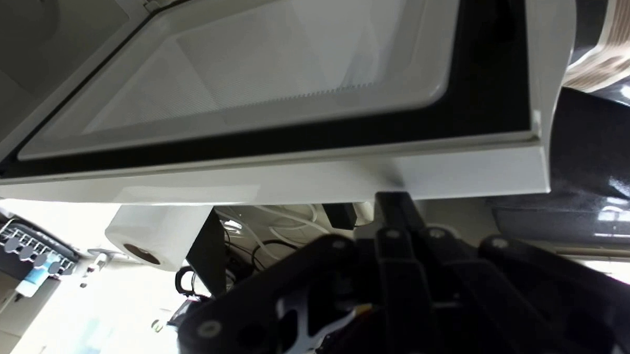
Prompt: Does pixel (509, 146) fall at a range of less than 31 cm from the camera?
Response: yes

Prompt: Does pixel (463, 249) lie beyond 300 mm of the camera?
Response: no

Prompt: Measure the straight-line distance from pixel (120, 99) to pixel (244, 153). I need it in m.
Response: 0.244 m

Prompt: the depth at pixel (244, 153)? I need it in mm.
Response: 192 mm

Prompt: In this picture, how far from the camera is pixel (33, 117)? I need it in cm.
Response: 37.0 cm

